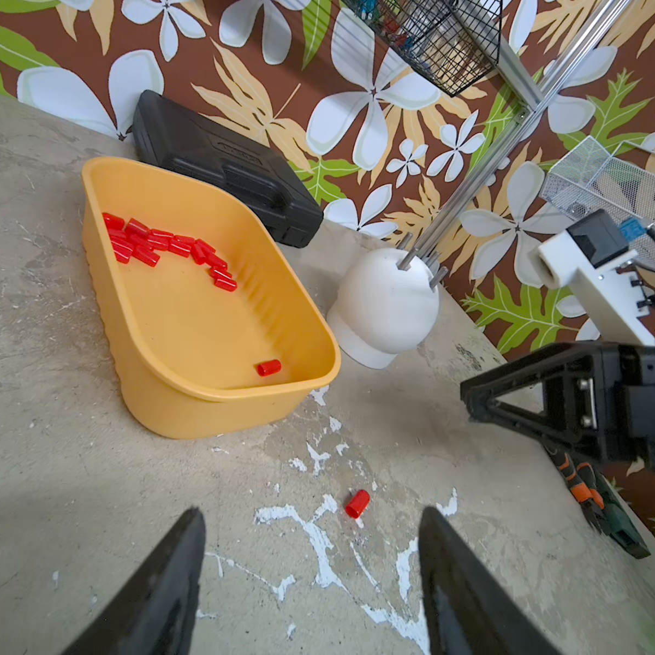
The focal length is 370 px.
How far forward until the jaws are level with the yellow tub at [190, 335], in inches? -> 8.2in
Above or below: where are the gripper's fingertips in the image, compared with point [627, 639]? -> Above
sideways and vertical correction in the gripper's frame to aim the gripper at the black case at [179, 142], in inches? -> Left 6.1in, up 2.7in
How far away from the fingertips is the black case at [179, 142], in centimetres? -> 43.2cm
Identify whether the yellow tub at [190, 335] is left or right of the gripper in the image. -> Left
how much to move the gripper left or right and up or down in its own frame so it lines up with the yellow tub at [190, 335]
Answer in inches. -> Left 4.2in, down 2.4in
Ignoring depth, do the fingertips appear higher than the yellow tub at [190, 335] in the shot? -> No
